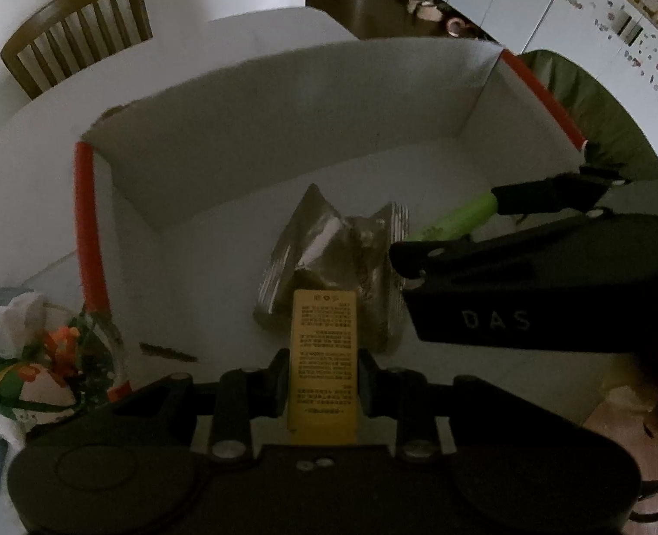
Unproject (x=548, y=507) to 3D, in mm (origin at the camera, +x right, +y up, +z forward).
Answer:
(37, -40, 33)

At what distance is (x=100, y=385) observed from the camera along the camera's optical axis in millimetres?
160

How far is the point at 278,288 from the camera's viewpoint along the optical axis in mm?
171

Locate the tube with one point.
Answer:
(459, 219)

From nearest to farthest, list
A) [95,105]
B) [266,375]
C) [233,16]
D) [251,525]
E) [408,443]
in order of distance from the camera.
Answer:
[251,525] < [408,443] < [266,375] < [95,105] < [233,16]

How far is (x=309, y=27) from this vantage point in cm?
35.2

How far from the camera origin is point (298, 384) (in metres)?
0.119

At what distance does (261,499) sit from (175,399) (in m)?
0.045

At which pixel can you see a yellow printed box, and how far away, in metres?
[324, 353], 0.124 metres

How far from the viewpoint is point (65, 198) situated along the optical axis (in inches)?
7.66

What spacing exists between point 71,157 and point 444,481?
328 mm

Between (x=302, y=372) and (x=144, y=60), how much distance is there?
0.362 m

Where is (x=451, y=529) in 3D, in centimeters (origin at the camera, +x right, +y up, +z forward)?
(1.9, -4.0, 3.5)

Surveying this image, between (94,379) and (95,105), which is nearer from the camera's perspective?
(94,379)

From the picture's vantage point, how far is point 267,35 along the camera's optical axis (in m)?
0.323

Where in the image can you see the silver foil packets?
(329,249)

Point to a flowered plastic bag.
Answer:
(34, 371)

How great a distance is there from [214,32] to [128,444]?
425 mm

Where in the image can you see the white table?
(38, 128)

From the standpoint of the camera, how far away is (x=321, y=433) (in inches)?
4.36

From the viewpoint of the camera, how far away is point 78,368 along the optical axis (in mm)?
157

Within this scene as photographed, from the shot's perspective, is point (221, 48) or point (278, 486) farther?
point (221, 48)
